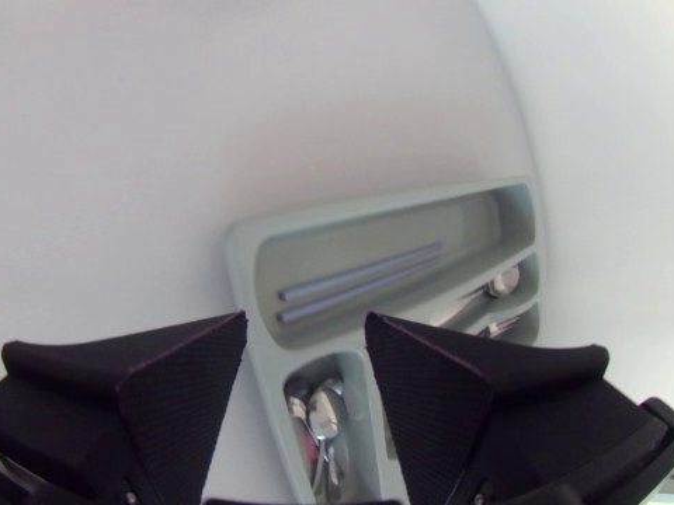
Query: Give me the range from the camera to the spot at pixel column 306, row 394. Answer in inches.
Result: Approximately 8.2 inches
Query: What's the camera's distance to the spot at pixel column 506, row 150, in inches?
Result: Approximately 16.6 inches
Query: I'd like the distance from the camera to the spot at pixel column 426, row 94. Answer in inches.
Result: Approximately 12.4 inches
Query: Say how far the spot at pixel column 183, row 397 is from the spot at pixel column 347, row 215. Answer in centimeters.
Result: Approximately 14.9 centimeters
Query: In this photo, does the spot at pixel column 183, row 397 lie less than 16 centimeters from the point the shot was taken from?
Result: Yep
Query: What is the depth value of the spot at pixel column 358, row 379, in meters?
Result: Approximately 0.211 meters
